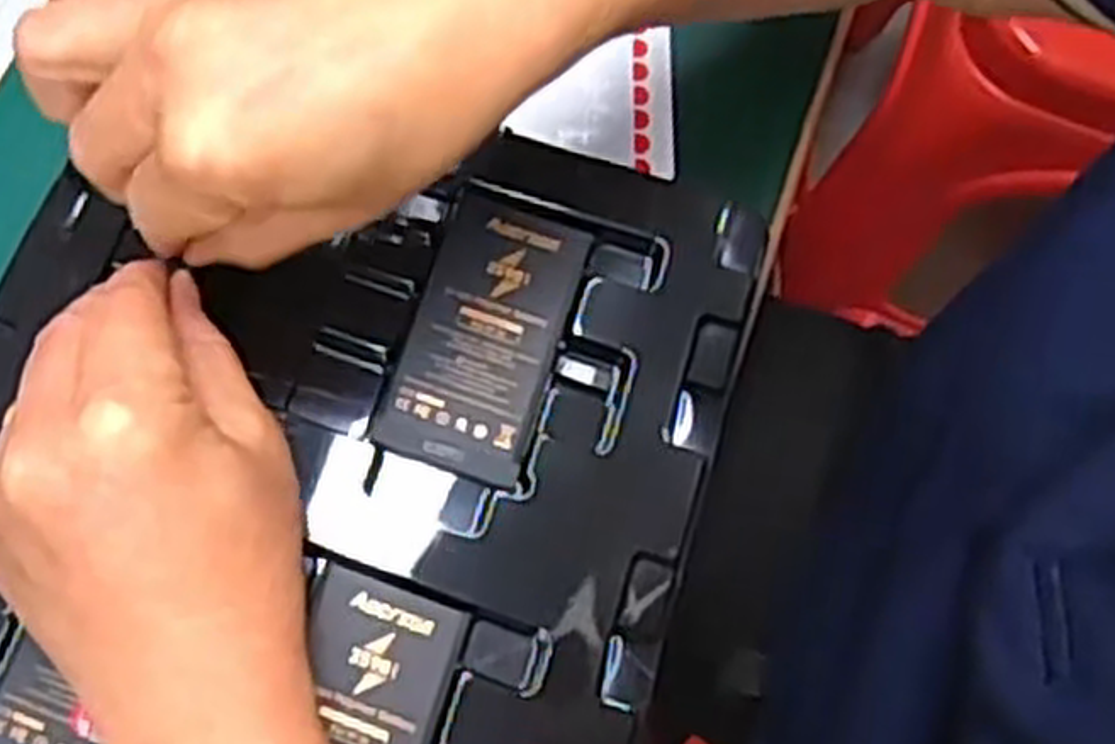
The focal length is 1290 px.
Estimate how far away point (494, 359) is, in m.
0.39
